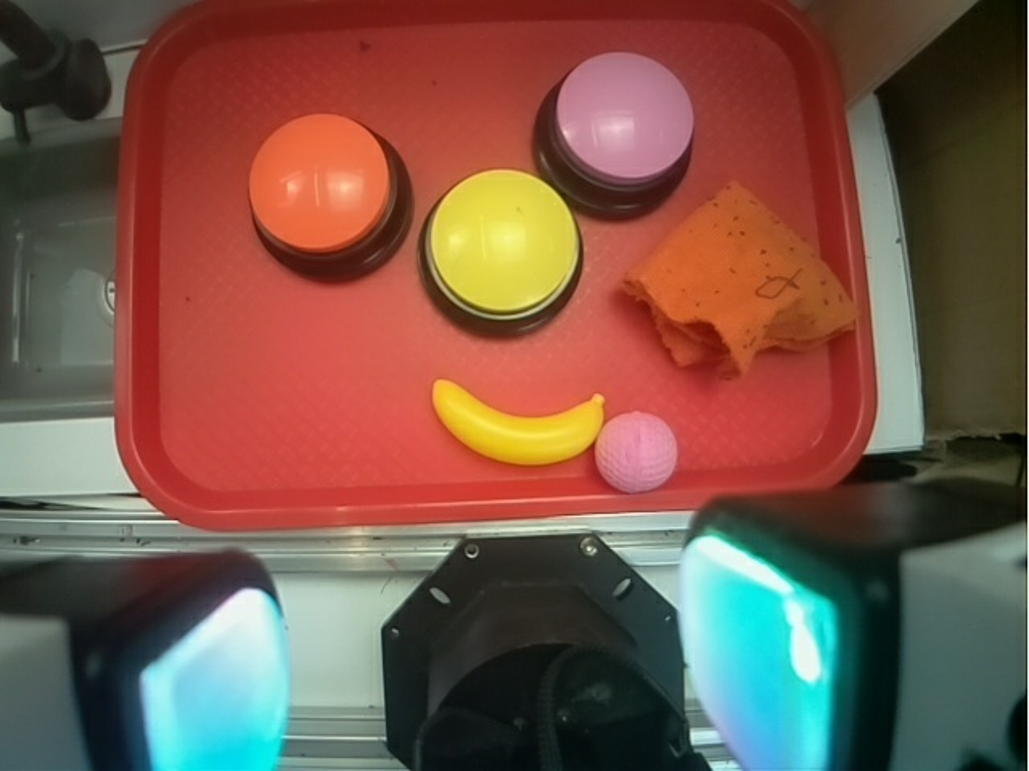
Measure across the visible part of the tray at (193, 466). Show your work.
Physical span ≈ 41.1 cm
Edge pixels: (118, 265), (862, 265)
Span in the image = 862 - 118 = 744 px
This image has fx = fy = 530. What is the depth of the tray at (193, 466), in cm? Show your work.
Depth = focal length × physical span / span in the image = 530 × 41.1 / 744 = 29.3 cm
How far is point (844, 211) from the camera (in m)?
0.290
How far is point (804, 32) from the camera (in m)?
0.295
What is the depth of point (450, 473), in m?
0.285
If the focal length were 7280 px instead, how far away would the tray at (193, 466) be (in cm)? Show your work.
Depth = focal length × physical span / span in the image = 7280 × 41.1 / 744 = 402.2 cm
